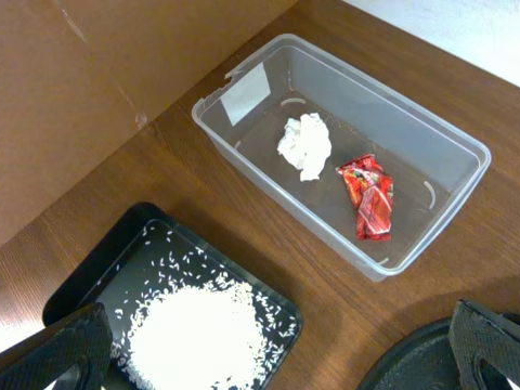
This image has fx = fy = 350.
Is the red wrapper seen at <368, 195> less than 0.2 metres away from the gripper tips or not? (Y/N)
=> N
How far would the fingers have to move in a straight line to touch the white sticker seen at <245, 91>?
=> 0.446 metres
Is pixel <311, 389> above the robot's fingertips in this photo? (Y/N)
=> N
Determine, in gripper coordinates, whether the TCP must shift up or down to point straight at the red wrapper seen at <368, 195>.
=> down
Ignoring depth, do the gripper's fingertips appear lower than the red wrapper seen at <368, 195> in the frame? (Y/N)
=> Y
